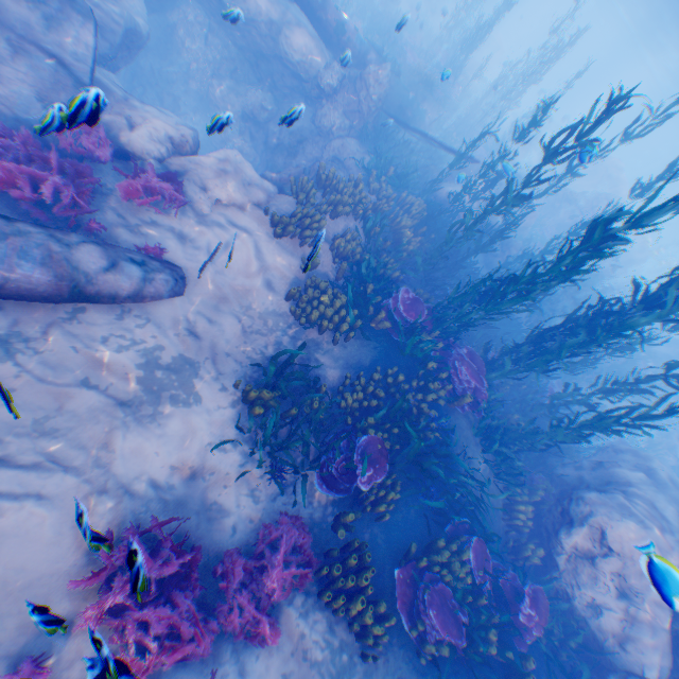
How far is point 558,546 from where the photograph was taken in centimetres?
821

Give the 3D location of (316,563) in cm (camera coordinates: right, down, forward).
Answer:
(-41, 399, 604)

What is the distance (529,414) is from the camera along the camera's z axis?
1168 centimetres

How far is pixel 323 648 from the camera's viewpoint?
214 inches

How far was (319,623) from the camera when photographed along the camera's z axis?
5.64 m

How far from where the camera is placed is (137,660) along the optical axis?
13.9 ft

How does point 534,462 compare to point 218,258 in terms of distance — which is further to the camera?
point 534,462

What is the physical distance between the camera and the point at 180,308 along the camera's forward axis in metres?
6.79

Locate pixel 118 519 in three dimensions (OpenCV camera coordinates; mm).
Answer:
(-3215, 2613, 4934)

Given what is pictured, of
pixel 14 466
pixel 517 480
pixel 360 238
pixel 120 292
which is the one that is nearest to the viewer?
pixel 14 466

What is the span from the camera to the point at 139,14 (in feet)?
37.8

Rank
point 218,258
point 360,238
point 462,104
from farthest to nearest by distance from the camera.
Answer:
1. point 462,104
2. point 360,238
3. point 218,258

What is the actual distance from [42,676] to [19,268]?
5188mm

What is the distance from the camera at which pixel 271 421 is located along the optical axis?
640 centimetres

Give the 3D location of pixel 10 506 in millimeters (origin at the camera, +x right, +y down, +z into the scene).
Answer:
(-4287, 2174, 4418)

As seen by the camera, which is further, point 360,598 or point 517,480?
point 517,480

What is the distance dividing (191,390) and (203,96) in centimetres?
1570

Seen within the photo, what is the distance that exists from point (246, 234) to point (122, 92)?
487 centimetres

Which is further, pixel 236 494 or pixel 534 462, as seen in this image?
pixel 534 462

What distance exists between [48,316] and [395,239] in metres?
9.34

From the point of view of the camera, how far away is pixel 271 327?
803cm

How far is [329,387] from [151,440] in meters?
3.83

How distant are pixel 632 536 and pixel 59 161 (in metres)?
14.2
